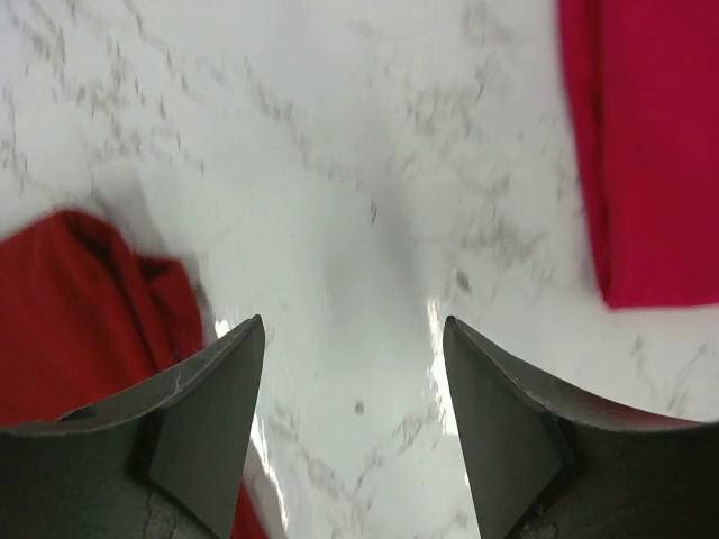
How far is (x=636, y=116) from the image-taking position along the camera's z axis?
7.42 inches

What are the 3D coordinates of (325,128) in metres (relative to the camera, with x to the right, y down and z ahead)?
(-0.015, -0.068, 0.209)

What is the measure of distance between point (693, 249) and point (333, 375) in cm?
17.4

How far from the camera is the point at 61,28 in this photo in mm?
209

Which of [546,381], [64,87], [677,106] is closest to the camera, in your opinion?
[546,381]

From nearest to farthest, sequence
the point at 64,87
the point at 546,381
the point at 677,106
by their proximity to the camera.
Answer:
the point at 546,381 < the point at 677,106 < the point at 64,87

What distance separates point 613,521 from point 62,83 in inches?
10.40

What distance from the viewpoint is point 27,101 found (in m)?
0.211

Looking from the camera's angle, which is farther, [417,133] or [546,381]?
[417,133]

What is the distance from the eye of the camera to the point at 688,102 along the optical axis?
18.9cm

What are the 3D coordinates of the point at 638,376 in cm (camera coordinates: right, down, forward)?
(13.8, 5.2, 21.4)

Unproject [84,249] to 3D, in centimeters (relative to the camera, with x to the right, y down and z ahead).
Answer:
(-11.4, -0.9, 18.2)

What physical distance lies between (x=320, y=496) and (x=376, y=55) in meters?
0.218

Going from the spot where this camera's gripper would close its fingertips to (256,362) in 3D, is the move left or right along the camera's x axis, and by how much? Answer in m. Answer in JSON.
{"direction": "left", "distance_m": 0.031}

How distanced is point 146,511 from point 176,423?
0.049 feet

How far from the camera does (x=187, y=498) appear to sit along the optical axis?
8.5 cm

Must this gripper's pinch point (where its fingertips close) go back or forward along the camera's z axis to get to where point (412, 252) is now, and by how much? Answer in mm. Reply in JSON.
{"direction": "forward", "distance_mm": 63}

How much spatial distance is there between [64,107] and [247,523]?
8.75 inches

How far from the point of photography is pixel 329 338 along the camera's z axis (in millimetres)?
215

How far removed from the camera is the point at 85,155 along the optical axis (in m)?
0.212

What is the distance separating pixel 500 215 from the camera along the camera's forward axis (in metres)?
0.210

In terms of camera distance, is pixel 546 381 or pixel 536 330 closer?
pixel 546 381

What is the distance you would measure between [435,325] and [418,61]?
12.6 centimetres

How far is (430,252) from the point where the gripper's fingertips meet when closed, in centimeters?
7.9

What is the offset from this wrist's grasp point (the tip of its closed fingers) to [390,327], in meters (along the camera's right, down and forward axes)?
(0.018, 0.007, 0.065)

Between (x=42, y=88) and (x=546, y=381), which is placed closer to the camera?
(x=546, y=381)

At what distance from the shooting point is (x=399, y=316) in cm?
21.3
